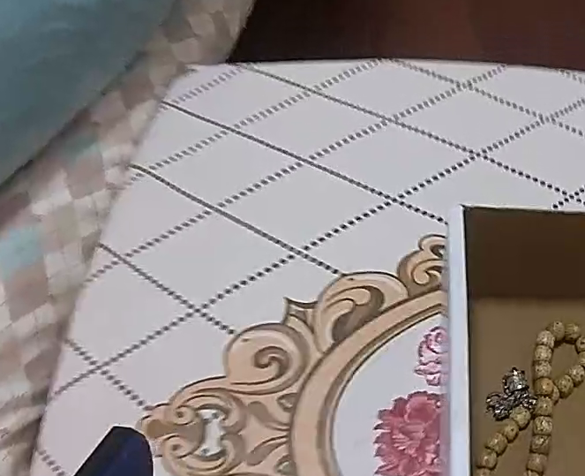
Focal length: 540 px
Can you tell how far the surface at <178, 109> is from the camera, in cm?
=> 38.1 centimetres.
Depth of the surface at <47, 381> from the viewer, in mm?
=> 285 millimetres.
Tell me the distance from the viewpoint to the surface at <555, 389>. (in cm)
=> 21.7 centimetres.
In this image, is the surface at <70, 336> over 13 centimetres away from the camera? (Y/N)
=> Y.
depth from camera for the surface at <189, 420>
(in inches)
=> 9.7 inches.
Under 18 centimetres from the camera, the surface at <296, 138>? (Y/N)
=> N.
